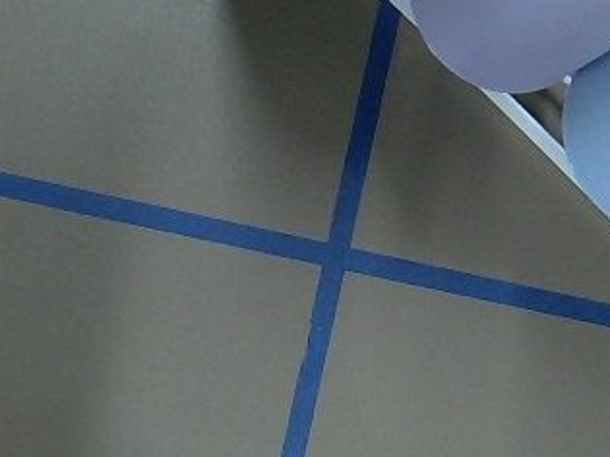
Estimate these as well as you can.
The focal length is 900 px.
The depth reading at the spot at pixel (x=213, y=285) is 376 millimeters.
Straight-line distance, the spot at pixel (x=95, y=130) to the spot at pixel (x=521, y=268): 191 millimeters.
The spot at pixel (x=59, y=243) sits 370 millimeters from the camera.
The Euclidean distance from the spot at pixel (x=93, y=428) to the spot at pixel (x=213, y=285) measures 79 millimeters.
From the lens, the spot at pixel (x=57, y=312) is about 368 millimeters away.
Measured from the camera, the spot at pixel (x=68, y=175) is 373 millimeters away.
